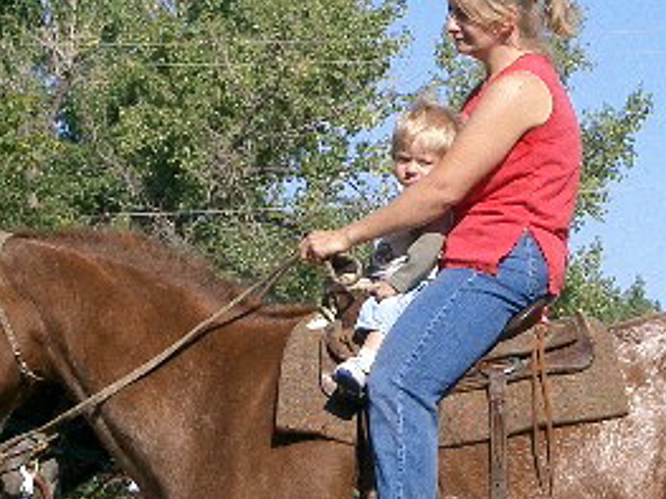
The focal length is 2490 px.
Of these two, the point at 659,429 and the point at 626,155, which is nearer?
the point at 659,429

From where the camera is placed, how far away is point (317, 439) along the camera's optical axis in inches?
347

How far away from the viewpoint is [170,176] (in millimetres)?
58080

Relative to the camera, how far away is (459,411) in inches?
347

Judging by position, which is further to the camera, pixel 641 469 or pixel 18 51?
pixel 18 51

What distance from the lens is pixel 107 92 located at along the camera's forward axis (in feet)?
197

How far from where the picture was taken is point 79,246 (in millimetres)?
9689

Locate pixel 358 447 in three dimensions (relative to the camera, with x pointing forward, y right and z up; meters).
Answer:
(8.73, 0.09, -0.69)

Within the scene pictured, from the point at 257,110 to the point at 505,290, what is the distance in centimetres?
4819

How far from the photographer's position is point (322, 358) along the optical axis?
8.92 m

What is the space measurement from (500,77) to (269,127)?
159 feet

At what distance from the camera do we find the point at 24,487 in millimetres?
9602

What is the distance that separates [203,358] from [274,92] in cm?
4736

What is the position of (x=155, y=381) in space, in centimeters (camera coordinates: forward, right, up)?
(933, -66, -49)

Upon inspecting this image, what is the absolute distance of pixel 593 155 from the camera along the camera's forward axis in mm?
62632

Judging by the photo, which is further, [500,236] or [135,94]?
[135,94]

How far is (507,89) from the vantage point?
879 cm

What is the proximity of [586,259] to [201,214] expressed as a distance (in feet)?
34.0

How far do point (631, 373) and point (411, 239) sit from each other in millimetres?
995

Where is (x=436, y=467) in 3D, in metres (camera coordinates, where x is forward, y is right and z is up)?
(8.62, 0.36, -0.76)

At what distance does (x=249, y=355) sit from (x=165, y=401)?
0.36 metres
